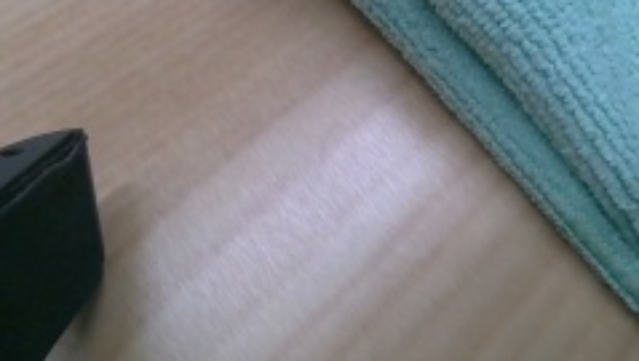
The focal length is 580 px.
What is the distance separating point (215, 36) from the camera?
0.11 meters

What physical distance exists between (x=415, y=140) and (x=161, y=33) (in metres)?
0.05

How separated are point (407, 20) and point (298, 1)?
0.03 meters

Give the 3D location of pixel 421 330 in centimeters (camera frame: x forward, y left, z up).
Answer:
(9.2, -1.6, -2.4)

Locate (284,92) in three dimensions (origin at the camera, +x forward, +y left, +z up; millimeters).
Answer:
(108, 6, 17)

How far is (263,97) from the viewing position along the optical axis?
0.11m

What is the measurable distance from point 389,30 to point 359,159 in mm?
24

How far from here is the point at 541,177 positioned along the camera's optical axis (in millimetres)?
87

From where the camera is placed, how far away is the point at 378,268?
96 millimetres

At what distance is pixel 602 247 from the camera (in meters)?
0.08

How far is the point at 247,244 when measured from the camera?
0.10 meters

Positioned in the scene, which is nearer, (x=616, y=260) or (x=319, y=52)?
(x=616, y=260)

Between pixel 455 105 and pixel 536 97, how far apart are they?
0.72 inches

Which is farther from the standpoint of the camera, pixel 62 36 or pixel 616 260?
pixel 62 36

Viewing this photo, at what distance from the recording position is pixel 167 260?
0.316 ft

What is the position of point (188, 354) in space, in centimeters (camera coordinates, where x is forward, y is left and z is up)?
(9.1, 2.0, -2.7)

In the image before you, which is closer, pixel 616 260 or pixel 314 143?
pixel 616 260

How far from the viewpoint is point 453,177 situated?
0.10 metres

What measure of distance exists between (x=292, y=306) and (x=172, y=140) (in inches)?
1.44

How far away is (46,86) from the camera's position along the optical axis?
108mm
